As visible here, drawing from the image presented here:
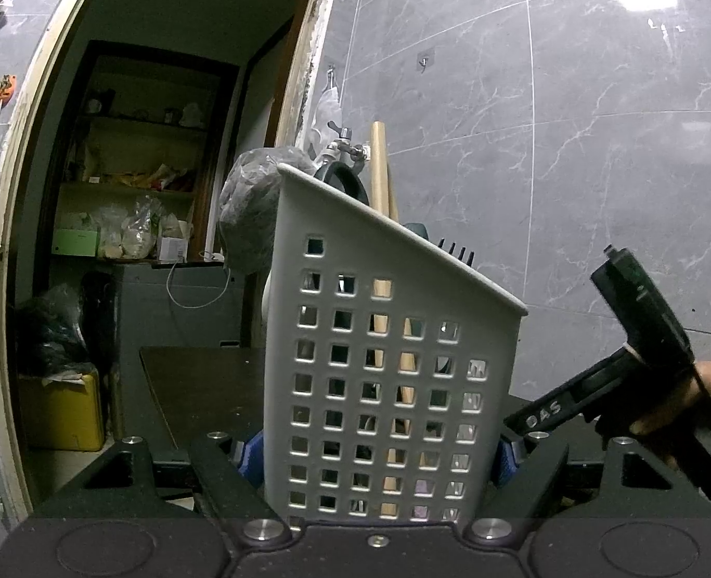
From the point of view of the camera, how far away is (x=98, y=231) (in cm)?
166.1

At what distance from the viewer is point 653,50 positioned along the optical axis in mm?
374

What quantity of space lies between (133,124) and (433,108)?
5.905 ft

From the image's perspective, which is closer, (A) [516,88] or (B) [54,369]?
(A) [516,88]

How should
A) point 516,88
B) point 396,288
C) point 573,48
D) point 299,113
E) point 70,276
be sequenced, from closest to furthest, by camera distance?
point 396,288, point 573,48, point 516,88, point 299,113, point 70,276

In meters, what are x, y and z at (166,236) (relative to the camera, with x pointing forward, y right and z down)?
(1.938, -1.030, -0.299)

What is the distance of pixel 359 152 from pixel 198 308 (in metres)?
0.70

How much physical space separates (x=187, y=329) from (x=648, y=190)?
1232 mm

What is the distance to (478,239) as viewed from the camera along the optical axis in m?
0.64

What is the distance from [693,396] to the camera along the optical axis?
160 mm

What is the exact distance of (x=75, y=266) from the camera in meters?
1.61

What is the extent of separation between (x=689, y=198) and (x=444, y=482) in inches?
19.99

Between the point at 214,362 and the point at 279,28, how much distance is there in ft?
6.32

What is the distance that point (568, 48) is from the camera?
1.626 feet

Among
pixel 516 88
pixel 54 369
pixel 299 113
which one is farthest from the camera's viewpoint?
pixel 54 369

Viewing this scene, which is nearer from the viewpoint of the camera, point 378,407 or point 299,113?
point 378,407

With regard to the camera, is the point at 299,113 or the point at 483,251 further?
the point at 299,113

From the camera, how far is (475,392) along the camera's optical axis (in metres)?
0.10

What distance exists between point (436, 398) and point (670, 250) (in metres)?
0.47

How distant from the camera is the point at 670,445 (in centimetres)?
16.8

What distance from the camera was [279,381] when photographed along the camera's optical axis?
110mm

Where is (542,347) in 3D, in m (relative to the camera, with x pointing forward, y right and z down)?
(0.527, 0.276, 0.083)

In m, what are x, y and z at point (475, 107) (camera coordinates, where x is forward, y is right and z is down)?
(0.659, 0.221, -0.348)
